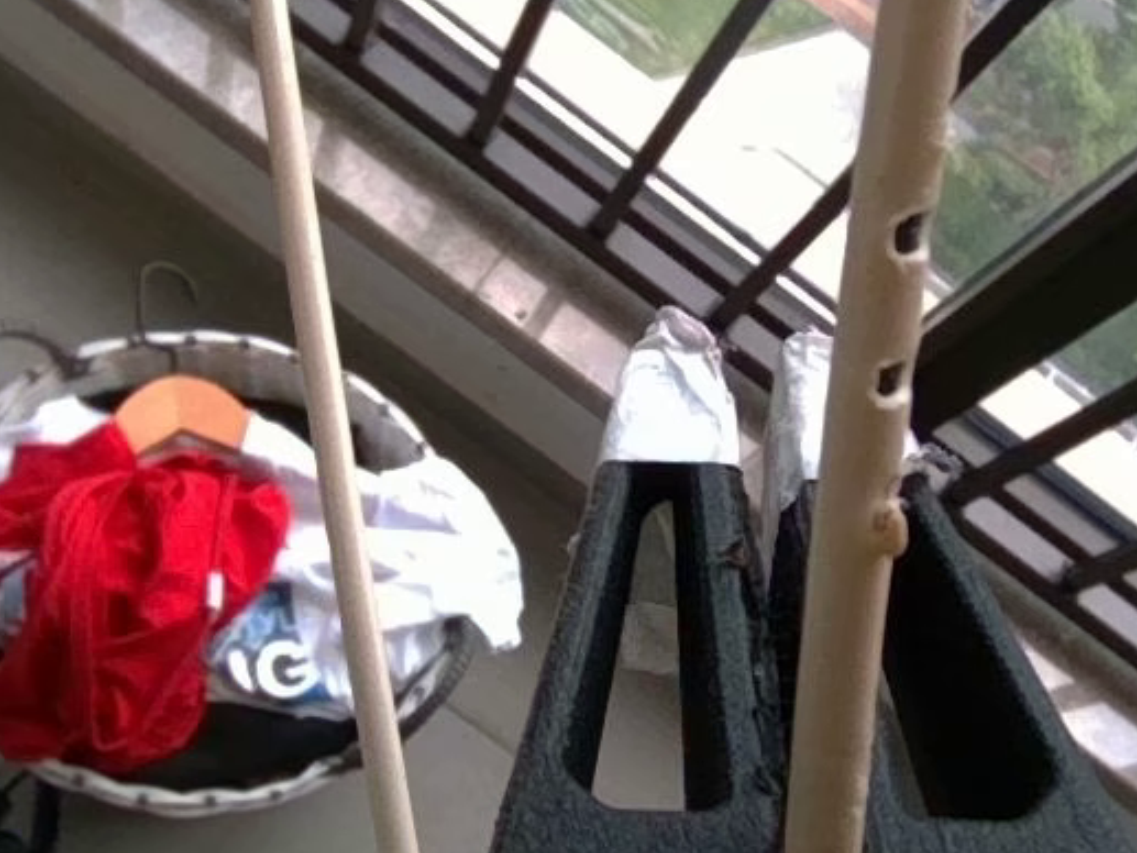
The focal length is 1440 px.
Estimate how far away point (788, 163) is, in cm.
106.3
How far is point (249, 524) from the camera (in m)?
0.981
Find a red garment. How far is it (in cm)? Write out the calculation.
Position in the image: (126, 526)
Edges: (9, 759), (144, 465)
Size in the image = √((144 − 9)² + (759 − 465)²) = 324 px
Real size ≈ 20.5 cm
Depth = focal length × real size ÷ size in the image = 1440 × 20.5 ÷ 324 = 91.1 cm
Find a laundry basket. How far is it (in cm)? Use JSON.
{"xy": [262, 757], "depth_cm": 98.2}
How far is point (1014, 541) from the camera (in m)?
1.199
